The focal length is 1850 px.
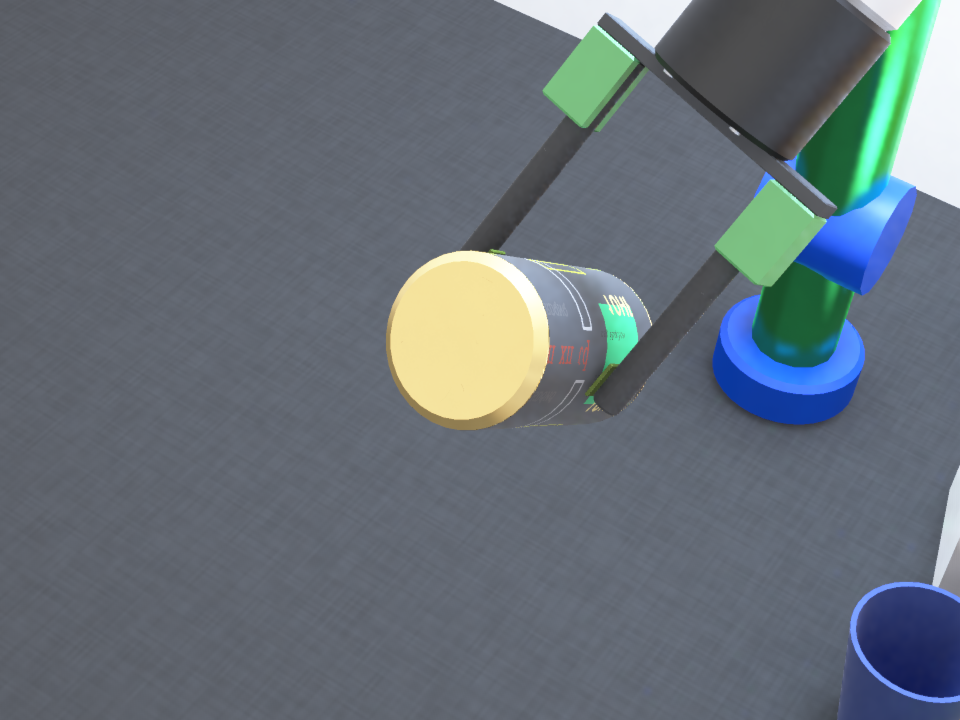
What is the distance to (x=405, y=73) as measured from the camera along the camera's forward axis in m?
1.40

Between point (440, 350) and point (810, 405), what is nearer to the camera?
point (440, 350)

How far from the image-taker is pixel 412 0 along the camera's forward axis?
1.47 metres

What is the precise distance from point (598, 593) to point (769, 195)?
425 millimetres

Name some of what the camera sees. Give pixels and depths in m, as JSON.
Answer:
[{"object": "can", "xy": [509, 340], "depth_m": 0.667}]

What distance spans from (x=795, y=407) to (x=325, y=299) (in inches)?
12.23

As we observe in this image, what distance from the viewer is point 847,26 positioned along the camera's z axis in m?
0.66

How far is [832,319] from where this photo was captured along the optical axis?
113.1cm

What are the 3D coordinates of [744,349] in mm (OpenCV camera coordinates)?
(166, -7, 1162)

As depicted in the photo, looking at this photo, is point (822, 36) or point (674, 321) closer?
point (822, 36)

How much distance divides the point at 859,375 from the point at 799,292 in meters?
0.09

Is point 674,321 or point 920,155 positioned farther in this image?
point 920,155

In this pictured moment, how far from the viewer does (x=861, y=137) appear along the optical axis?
1021 mm

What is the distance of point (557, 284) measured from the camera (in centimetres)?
69.4

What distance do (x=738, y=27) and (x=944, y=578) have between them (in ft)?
1.59

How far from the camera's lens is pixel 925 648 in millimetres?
1000

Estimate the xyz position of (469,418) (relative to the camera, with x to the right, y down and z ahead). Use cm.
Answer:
(-0.4, 2.1, 67.3)

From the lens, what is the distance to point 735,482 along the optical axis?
1.13 metres
